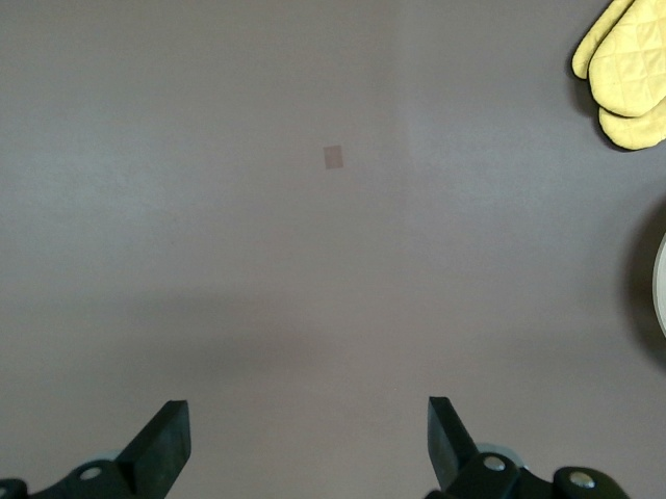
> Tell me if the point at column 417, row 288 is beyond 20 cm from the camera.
yes
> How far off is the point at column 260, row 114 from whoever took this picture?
roughly 54.2 cm
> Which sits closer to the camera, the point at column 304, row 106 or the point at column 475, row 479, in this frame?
the point at column 475, row 479
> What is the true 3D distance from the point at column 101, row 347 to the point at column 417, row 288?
roughly 45.5 cm
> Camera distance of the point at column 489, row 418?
roughly 55.9 cm
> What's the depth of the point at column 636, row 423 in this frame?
roughly 55.2 cm
